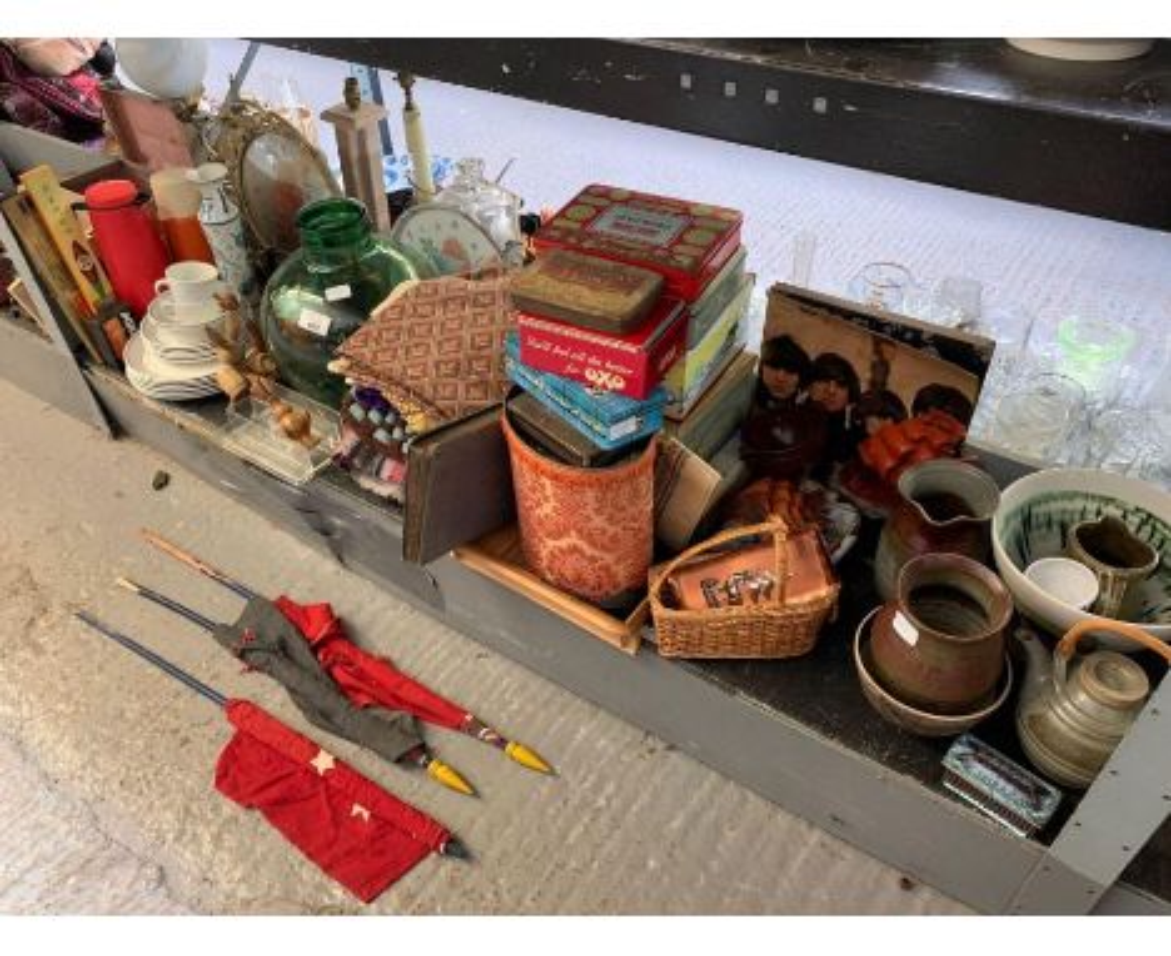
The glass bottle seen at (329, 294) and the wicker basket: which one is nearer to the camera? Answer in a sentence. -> Between the wicker basket and the glass bottle seen at (329, 294), the nearer to the camera turns out to be the wicker basket.
